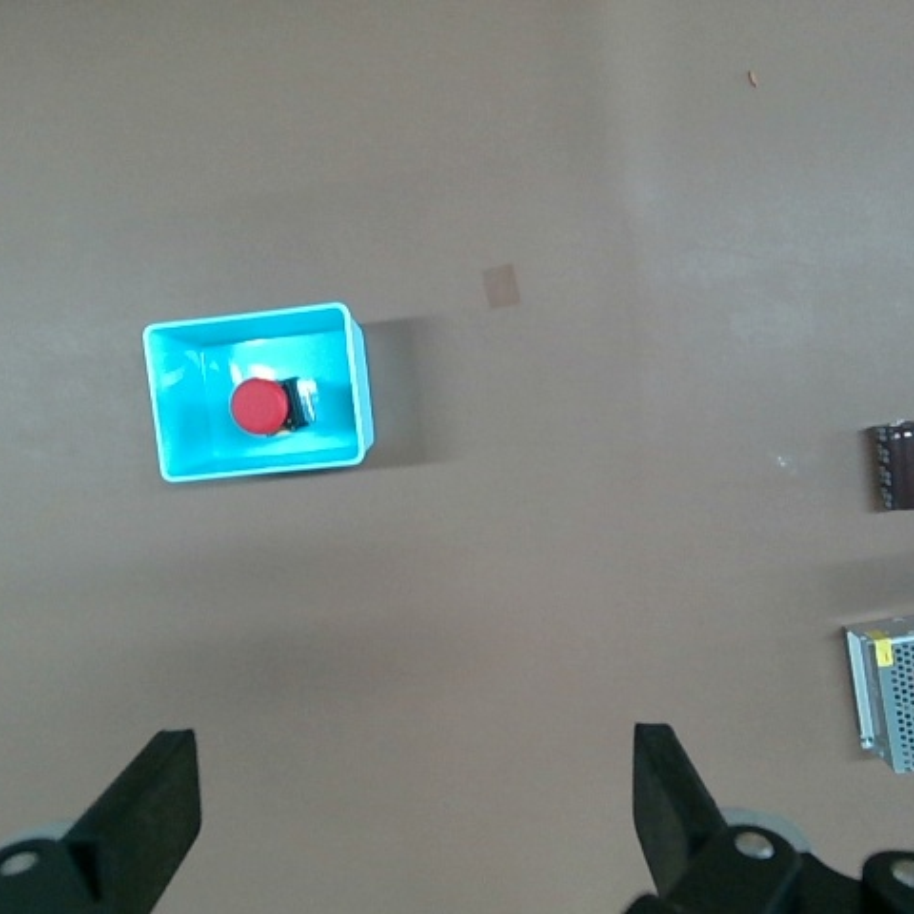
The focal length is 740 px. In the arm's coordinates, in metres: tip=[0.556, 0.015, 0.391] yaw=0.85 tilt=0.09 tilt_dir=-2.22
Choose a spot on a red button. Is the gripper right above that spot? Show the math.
Red button: pixel (259, 400)
Going straight down, the gripper lands at: (500, 497)
Gap right in the image ≈ -0.155 m
Gap up in the image ≈ 0.076 m
Image right, in the arm's axes = (cos(yaw), sin(yaw)) = (cos(0.85), sin(0.85)) = (0.660, 0.751)
Image up, in the arm's axes = (-sin(yaw), cos(yaw)) = (-0.751, 0.660)
Move = gap right × image right + gap up × image up = -0.155 × (0.660, 0.751) + 0.076 × (-0.751, 0.660) = (-0.159, -0.066) m
Target = tip + move = (0.556, 0.015) + (-0.159, -0.066) = (0.397, -0.051) m
Length of the move = √((-0.159)² + (-0.066)²) = 0.172 m
Lined up (within 0.02 m)? 0.172 ≥ 0.02, so no
